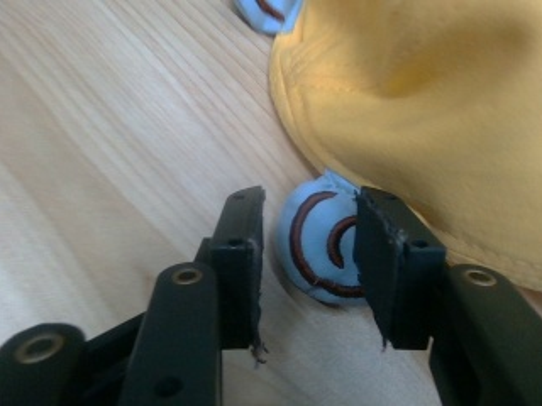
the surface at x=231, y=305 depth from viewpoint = 75 mm
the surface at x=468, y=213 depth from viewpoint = 105 mm
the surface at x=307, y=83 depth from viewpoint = 143 mm
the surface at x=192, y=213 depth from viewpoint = 122 mm
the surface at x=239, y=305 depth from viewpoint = 75 mm
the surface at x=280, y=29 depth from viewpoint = 163 mm
